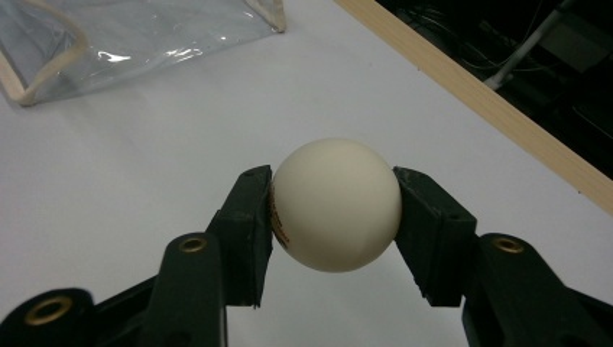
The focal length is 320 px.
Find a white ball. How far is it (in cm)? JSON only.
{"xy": [334, 191], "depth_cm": 8.2}
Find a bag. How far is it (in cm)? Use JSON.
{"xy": [80, 45], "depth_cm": 22.1}
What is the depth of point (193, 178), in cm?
22.6
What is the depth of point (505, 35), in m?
1.572
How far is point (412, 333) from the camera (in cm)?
19.9
